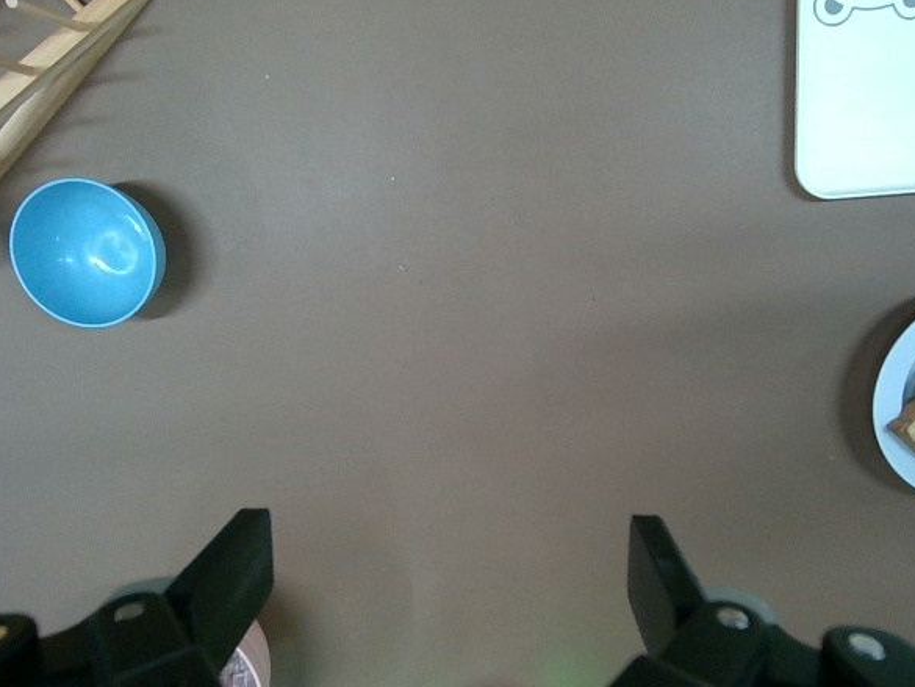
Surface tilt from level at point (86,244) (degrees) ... 13 degrees
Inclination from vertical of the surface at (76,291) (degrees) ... 61 degrees
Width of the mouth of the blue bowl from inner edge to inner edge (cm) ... 13.0 centimetres
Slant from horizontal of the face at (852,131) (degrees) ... 1 degree
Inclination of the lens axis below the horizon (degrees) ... 76 degrees
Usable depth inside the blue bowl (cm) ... 3.4 centimetres
